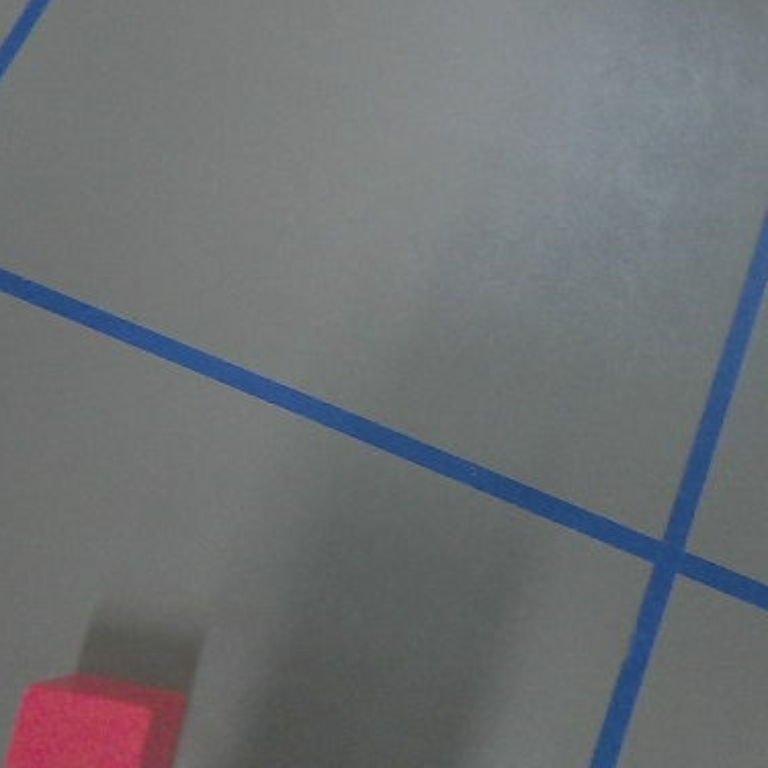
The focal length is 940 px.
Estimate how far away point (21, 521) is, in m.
0.425
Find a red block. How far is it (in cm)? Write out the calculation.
Pixel: (78, 721)
Edge pixels: (17, 720), (181, 720)
Size in the image = 181 - 17 = 164 px
Physical size ≈ 6.3 cm
Distance from the camera = focal length · physical size / size in the image = 940 · 6.3 / 164 = 36.1 cm
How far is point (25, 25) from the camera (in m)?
0.508
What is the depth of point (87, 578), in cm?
41.6
